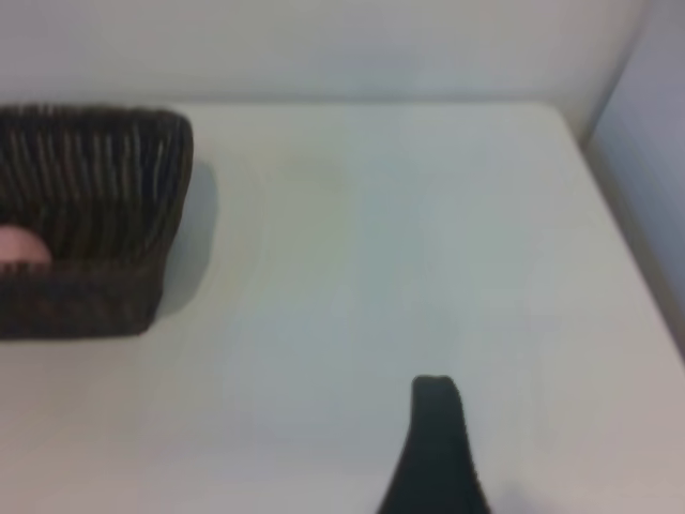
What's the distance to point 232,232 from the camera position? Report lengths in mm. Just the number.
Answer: 556
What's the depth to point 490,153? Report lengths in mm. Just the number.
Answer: 650
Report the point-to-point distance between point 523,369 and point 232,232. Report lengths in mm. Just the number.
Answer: 303
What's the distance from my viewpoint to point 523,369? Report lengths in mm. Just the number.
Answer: 457
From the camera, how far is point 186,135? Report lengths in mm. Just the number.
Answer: 509
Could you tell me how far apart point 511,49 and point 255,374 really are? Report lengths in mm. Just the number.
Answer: 474
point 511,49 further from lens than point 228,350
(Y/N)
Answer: Y
